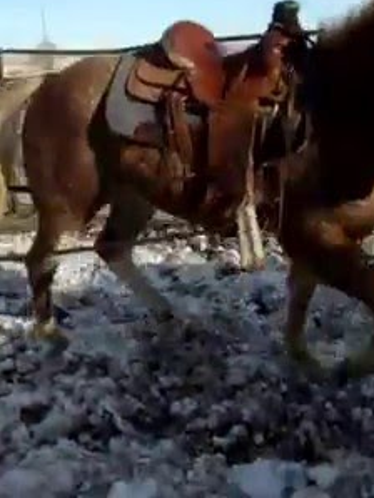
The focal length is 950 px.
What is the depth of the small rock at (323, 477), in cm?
345.3
